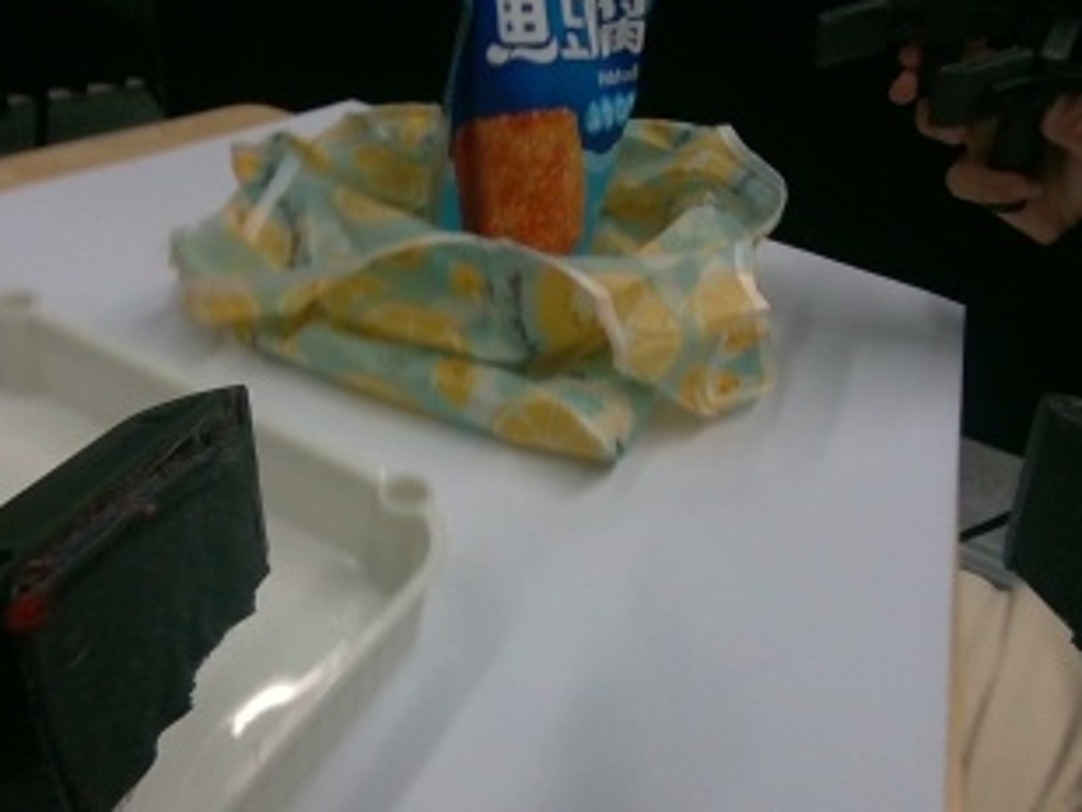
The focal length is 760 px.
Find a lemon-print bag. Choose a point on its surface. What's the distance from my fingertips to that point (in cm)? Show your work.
Where the fingertips would meet: pixel (632, 436), depth ≈ 11.2 cm
Lemon-print bag: pixel (530, 344), depth ≈ 30.8 cm
Ahead = object depth - fingertip depth = 30.8 - 11.2 = 19.6 cm
Right of the fingertips ≈ -2.3 cm
Down from the fingertips ≈ -2.5 cm
Straight-line distance = sqrt(ahead^2 + right^2 + down^2) = sqrt(19.6^2 + (-2.3)^2 + (-2.5)^2) = 19.9 cm
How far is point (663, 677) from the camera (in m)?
0.23
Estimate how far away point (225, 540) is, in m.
0.08
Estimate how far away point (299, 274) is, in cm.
29.2
